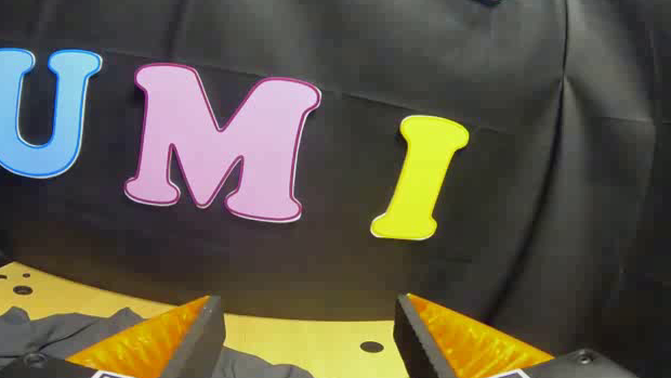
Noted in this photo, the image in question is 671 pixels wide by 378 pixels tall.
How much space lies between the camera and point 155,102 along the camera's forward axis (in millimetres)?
567

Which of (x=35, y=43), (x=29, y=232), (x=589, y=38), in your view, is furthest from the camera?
(x=589, y=38)

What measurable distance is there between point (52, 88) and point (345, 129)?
61.3 centimetres

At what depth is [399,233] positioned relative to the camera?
0.76 meters

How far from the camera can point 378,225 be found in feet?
2.42

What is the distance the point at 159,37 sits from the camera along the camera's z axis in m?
0.55

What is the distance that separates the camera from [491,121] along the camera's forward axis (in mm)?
738

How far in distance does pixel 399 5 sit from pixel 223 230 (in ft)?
2.15

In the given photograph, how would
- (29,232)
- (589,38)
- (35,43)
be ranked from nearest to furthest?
(35,43) < (29,232) < (589,38)

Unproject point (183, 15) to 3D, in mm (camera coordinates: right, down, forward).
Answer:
(-292, -375, 547)

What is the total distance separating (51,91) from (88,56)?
0.370 feet

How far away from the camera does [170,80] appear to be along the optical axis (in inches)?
22.14

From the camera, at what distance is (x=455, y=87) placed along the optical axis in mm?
701

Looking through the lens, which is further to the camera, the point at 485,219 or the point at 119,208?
the point at 485,219

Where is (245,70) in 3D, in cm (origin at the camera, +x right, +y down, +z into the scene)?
(-16.8, -24.8, 59.9)

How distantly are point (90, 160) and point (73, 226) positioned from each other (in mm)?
191

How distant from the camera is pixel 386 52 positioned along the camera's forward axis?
0.65m

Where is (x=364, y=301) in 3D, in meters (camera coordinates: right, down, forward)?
(0.073, 0.315, 0.817)

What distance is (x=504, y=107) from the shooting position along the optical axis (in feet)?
2.43

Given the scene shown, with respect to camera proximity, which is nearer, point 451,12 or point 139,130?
point 139,130

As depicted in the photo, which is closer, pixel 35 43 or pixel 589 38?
pixel 35 43

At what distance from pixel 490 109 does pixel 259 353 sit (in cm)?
78.5

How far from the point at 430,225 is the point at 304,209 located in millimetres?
288
